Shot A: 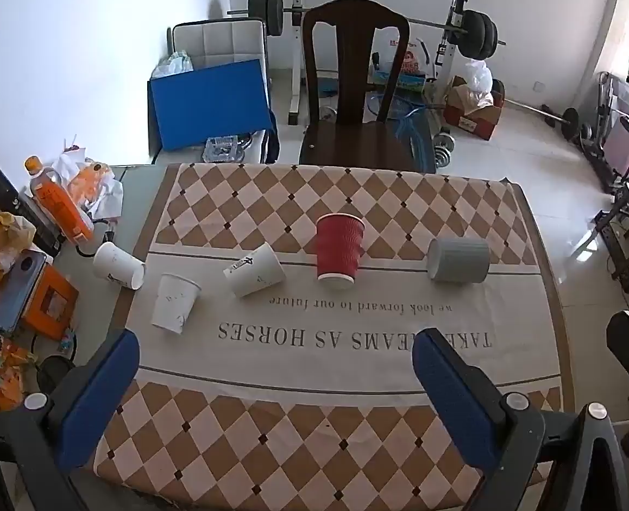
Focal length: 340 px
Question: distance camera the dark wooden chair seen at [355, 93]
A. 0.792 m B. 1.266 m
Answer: B

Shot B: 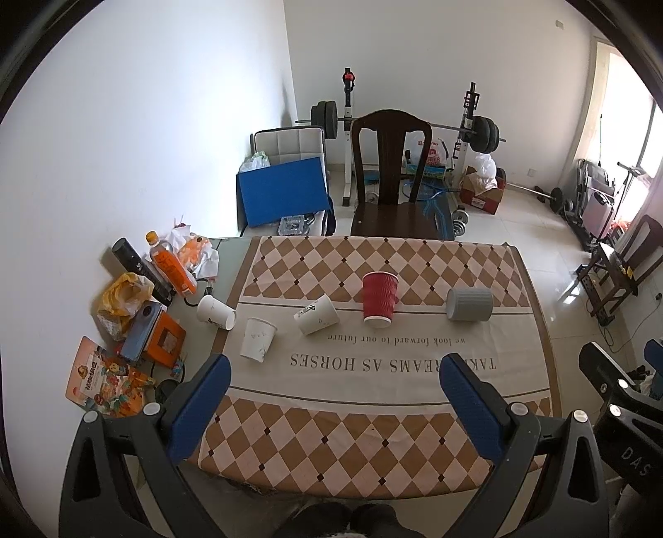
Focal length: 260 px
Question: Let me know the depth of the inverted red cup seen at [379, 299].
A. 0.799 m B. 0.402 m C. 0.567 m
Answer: C

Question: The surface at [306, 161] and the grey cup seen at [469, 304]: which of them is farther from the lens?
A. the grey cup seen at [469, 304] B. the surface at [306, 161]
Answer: B

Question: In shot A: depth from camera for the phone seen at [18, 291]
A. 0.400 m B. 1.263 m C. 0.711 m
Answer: A

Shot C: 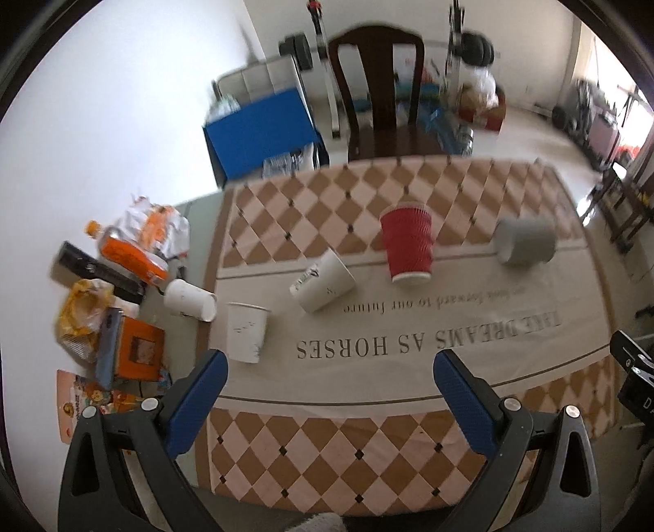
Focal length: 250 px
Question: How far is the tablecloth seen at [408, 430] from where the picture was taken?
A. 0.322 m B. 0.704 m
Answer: A

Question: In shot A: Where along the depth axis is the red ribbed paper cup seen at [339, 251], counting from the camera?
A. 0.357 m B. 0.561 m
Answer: B

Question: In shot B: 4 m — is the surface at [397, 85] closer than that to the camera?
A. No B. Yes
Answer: B

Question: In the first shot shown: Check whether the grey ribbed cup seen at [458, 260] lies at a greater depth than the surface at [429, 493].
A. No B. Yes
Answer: B

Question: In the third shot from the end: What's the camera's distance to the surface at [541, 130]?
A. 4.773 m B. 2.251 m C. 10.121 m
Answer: B

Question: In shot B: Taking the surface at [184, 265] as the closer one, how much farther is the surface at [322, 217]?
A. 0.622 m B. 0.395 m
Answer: A

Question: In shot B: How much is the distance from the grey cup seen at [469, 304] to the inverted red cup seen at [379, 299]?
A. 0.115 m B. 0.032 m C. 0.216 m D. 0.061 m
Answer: C

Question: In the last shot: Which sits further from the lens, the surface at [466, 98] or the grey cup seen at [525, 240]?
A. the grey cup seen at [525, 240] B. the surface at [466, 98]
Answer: B

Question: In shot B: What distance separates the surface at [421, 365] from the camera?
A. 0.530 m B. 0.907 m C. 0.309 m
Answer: A

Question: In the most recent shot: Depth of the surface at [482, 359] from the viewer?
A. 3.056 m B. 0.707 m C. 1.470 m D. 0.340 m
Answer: D

